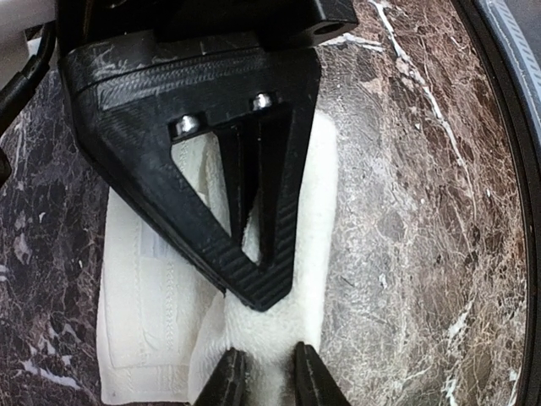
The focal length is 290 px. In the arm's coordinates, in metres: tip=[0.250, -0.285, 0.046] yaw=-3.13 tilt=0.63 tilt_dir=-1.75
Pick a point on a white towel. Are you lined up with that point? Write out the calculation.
White towel: pixel (164, 331)
Going straight down, the gripper lands at: (270, 358)
Gap right in the picture ~ -0.042 m
Gap up in the picture ~ 0.003 m
Picture right, in the arm's axes = (cos(yaw), sin(yaw)) = (cos(-3.13), sin(-3.13)) = (-1.000, -0.012)
Picture up, in the arm's axes = (-sin(yaw), cos(yaw)) = (0.012, -1.000)
Move = gap right * picture right + gap up * picture up = -0.042 * (-1.000, -0.012) + 0.003 * (0.012, -1.000) = (0.042, -0.002) m
Target = tip + move = (0.250, -0.285) + (0.042, -0.002) = (0.292, -0.287) m
Length of the move = sqrt(0.042**2 + (-0.002)**2) = 0.042 m
Lined up (within 0.02 m)? 0.042 >= 0.02, so no
